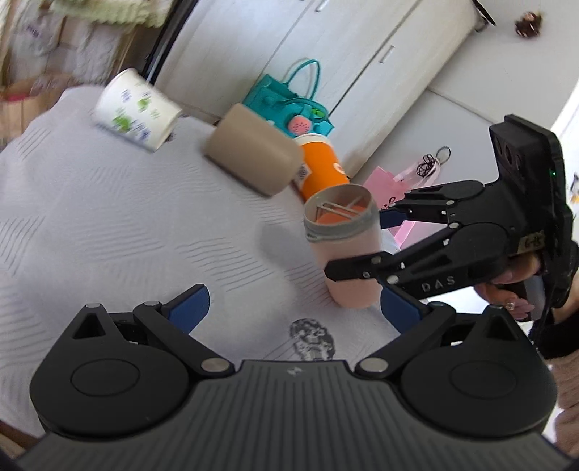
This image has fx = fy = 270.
Operator: If one arm comes in from the left edge of the photo and another from the right, which arm is farther from the small white printed cup near (129, 107), left or right?
A. right
B. left
Robot: A. right
Operator: Suppose I mirror this picture across its vertical axis. Would the small white printed cup near (129, 107) then appear on the left or right?
A. right
B. left
Robot: A. right
Operator: If you guide a person facing the camera toward the pink bag near (387, 188) by clock directions, with 12 straight ahead, is it closer to 3 o'clock or 9 o'clock?
A. 3 o'clock
B. 9 o'clock
Robot: B. 9 o'clock
Operator: Compared with the left side of the image, does the right side show more or less of the pink bag near (387, 188)?
A. more
B. less
Robot: A. more
